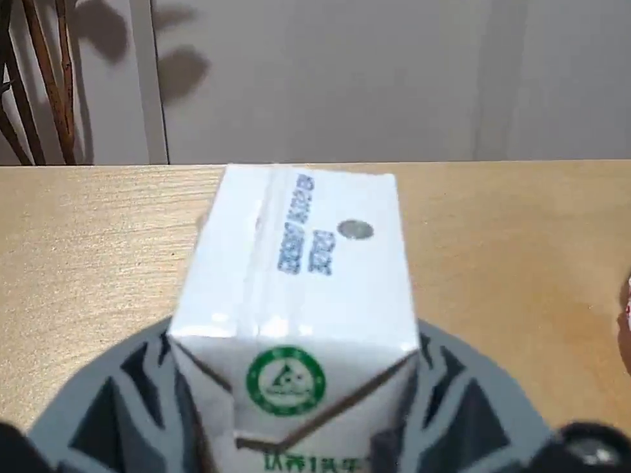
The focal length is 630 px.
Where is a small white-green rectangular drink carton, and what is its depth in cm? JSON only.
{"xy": [278, 408], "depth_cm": 9.8}
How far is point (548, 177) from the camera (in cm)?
35.2
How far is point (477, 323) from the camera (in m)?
0.253
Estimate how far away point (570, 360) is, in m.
0.235
